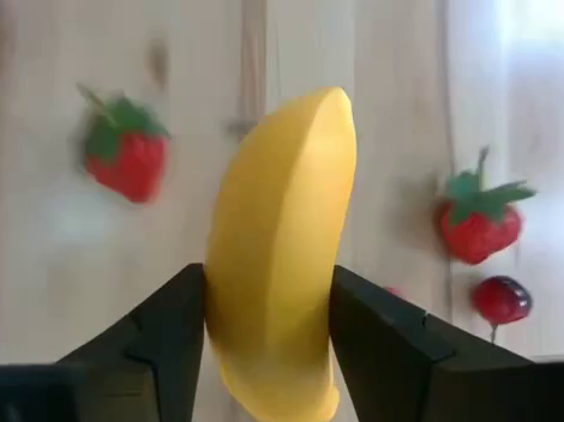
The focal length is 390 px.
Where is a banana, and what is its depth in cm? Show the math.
Pixel: (288, 181)
Endpoints: (207, 251), (334, 260)
Apparent span = √((334 − 207)² + (260 − 251)²) = 127 px
Real span ≈ 2.9 cm
Distance from the camera = focal length × real span / apparent span = 390 × 2.9 / 127 = 8.9 cm
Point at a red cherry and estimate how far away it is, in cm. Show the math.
Pixel: (501, 297)
Endpoints: (491, 278), (513, 321)
Apparent span = √((513 − 491)² + (321 − 278)²) = 48 px
Real span ≈ 2.1 cm
Distance from the camera = focal length × real span / apparent span = 390 × 2.1 / 48 = 17.1 cm
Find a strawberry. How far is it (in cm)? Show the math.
Pixel: (480, 221)
Endpoints: (448, 184), (514, 240)
Apparent span = √((514 − 448)² + (240 − 184)²) = 87 px
Real span ≈ 3.8 cm
Distance from the camera = focal length × real span / apparent span = 390 × 3.8 / 87 = 17.0 cm
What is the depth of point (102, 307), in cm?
16.6
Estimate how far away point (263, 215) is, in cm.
8.4
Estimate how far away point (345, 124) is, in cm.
8.8
